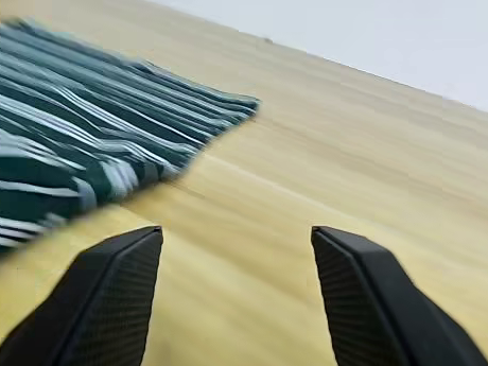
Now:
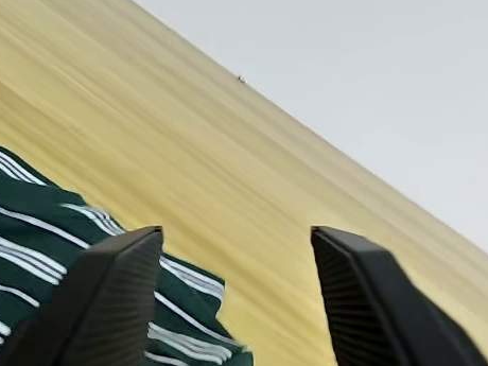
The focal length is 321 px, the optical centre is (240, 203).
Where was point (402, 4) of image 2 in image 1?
out of view
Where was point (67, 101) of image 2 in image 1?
[141, 56]
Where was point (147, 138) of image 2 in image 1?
[197, 68]
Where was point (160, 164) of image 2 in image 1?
[207, 78]
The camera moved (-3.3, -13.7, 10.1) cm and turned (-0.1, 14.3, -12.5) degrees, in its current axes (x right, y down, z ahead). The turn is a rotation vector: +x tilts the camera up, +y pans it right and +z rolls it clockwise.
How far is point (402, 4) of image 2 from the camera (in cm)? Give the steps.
In image 1: out of view, so can't triangulate
Depth by eye: about 53.6 cm
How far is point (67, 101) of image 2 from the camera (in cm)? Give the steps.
In image 1: (141, 56)
Lens distortion: small
Corrected for the turn = (141, 56) rotated by (0.1, -14.3, 12.5) degrees = (85, 11)
Disparity in y = 11 - 101 = -90 px
Pixels from centre = 11 - 203 = -192 px
Depth = (focal length * move down - pixels from centre * move ahead) / disparity = (321 * (-13.7) - (-192) * 10.1) / (-90) = (-4397.7 - (-1939.2)) / (-90) = -2458.5 / (-90) = 27.3 cm
